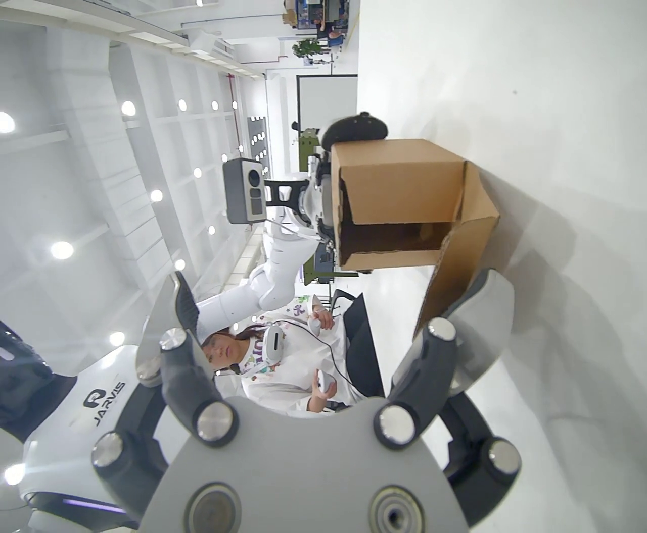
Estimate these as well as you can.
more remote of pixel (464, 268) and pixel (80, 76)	Pixel (80, 76).
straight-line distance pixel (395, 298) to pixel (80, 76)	532.9 cm.
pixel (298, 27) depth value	455.9 cm.
